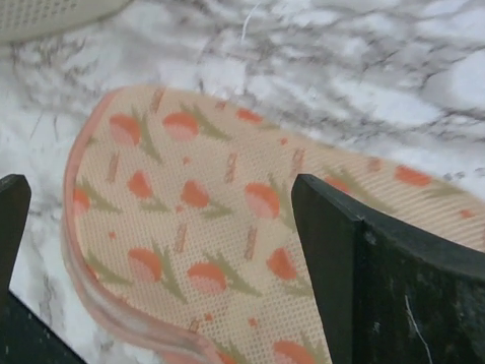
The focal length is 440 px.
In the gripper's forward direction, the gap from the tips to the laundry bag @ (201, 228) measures 2.7 in.
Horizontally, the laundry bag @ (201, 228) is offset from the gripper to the right.
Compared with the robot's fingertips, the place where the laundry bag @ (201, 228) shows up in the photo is lower.
